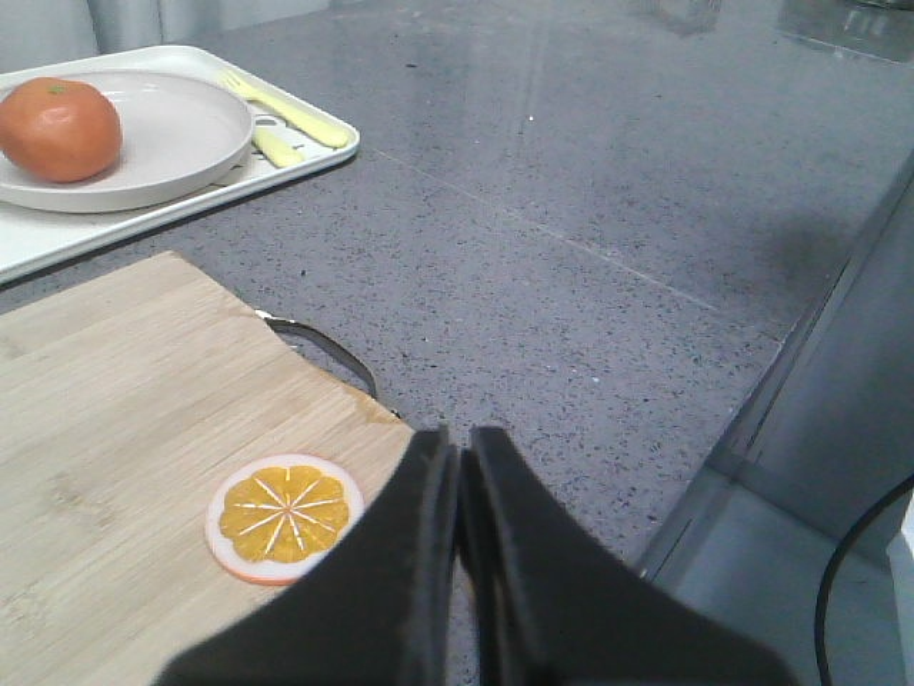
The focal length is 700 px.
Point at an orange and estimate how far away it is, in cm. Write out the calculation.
Location: (283, 508)
Edge pixels: (225, 567), (330, 461)
Span in the image = √((330 - 225)² + (567 - 461)²) = 149 px
True span ≈ 5.6 cm
Distance = focal length × true span / span in the image = 700 × 5.6 / 149 = 26.3 cm
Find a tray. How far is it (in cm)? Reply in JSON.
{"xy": [39, 239], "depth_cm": 41.9}
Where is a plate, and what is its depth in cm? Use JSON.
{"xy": [189, 129], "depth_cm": 55.5}
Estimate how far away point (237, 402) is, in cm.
31.9
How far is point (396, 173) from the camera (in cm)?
53.6
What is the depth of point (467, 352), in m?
0.38
